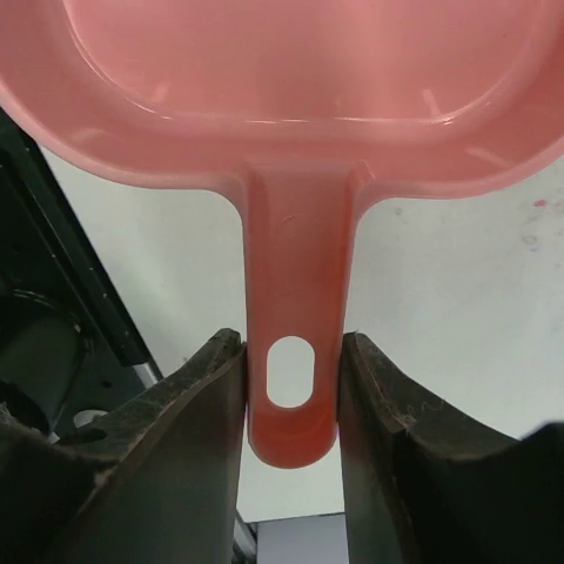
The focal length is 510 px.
the handle near (x=299, y=222) depth (cm) ... 12
the pink dustpan near (x=316, y=106) camera distance (cm) ... 13
